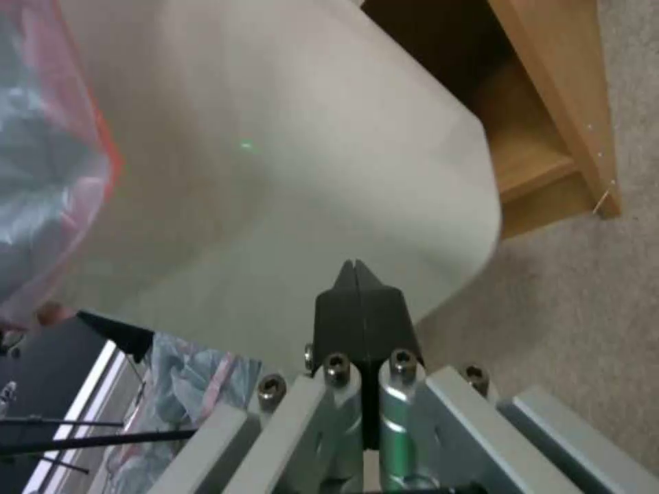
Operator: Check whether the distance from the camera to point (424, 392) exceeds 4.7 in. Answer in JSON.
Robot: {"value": false}
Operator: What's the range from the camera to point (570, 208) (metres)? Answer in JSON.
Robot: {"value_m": 0.362}
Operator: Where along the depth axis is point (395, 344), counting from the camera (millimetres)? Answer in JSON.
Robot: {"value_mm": 102}
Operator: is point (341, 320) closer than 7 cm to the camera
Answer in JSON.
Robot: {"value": false}
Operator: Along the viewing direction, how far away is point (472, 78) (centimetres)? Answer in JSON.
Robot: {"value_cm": 51.9}
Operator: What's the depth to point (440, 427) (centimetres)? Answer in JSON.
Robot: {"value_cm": 7.5}
